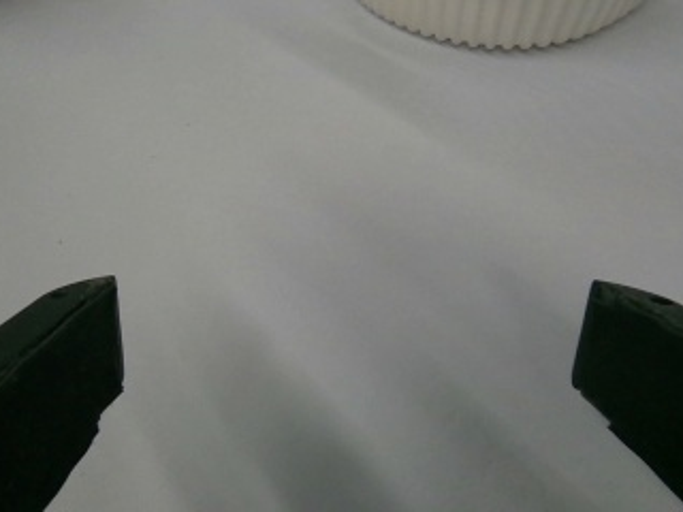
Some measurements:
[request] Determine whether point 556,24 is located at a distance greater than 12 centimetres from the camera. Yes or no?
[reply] Yes.
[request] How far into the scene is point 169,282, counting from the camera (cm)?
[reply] Around 15.7 centimetres.
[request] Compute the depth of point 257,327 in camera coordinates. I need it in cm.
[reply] Around 14.5 centimetres.
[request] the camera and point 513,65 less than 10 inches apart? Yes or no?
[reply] Yes.
